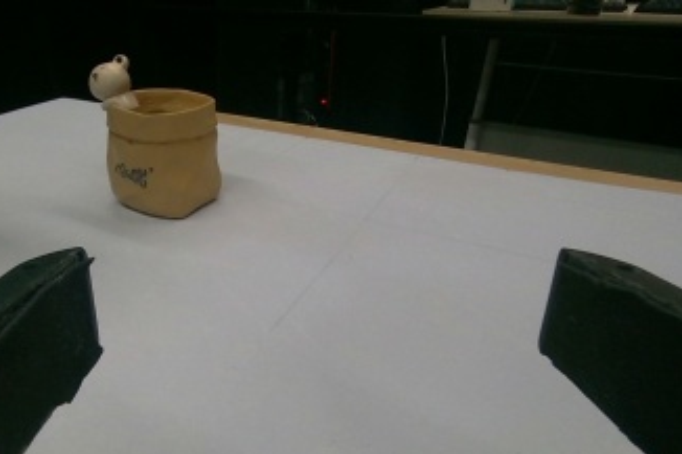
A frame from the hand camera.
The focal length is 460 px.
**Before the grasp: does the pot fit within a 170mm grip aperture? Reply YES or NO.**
YES

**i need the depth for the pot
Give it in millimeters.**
about 304mm

